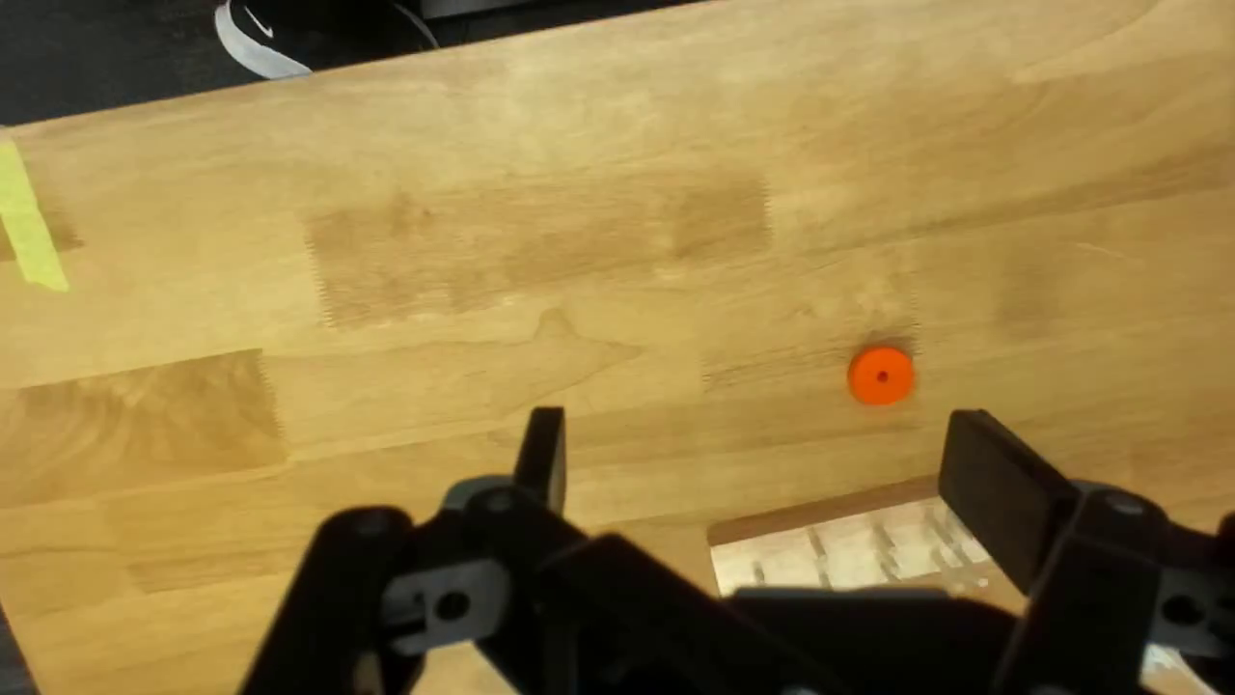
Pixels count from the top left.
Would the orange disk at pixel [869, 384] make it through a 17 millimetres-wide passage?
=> no
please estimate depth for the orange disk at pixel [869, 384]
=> around 434 millimetres
